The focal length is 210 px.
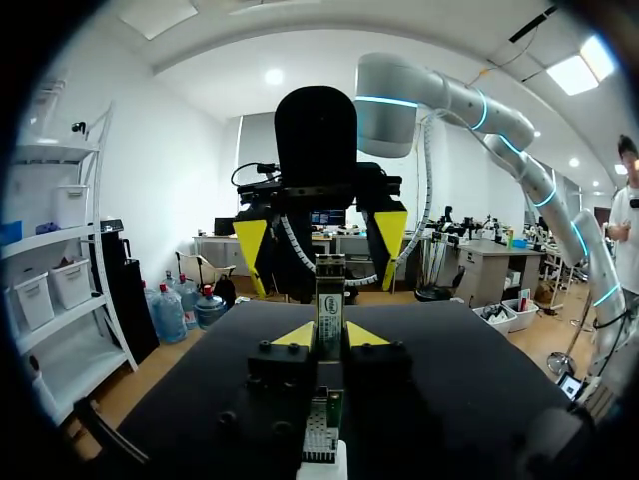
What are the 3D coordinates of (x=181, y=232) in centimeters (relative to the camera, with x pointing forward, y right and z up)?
(205.5, -176.7, 14.3)

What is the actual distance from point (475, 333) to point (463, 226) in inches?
69.51

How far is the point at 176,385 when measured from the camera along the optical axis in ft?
0.696

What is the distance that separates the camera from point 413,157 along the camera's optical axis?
2666mm

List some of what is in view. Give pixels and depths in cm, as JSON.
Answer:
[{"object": "optical module", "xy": [329, 294], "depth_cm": 10.3}]

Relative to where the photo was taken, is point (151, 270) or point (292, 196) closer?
point (292, 196)

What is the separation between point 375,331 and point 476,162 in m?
3.337

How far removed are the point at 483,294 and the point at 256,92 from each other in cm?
333.1

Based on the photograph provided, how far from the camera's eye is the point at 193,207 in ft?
7.450

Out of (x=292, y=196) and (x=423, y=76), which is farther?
(x=423, y=76)

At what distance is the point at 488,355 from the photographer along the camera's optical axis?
0.284m

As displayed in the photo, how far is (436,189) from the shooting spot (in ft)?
8.683

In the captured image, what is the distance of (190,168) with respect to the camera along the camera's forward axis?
2.098 metres

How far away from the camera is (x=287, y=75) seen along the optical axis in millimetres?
1715

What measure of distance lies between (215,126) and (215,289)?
2.382m

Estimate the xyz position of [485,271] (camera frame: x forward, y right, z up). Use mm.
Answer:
(1457, 1368, -236)

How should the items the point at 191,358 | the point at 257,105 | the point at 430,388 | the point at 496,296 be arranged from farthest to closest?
the point at 257,105
the point at 496,296
the point at 191,358
the point at 430,388

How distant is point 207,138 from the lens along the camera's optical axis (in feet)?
7.641
